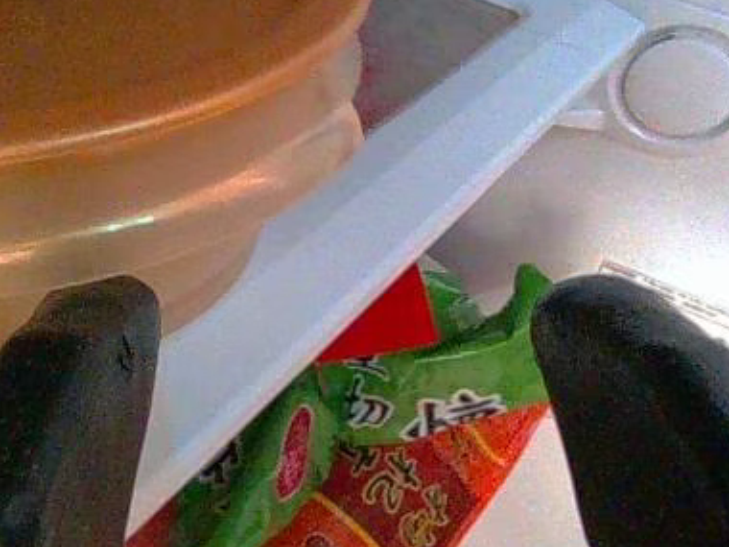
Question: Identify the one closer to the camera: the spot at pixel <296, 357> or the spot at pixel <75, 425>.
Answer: spot at pixel <75, 425>

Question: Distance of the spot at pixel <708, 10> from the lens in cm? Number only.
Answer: 27.9

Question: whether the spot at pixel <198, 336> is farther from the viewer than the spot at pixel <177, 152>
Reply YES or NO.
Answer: YES

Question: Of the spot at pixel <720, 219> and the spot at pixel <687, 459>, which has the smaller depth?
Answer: spot at pixel <687, 459>

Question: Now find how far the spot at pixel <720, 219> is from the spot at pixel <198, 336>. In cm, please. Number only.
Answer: 24.0

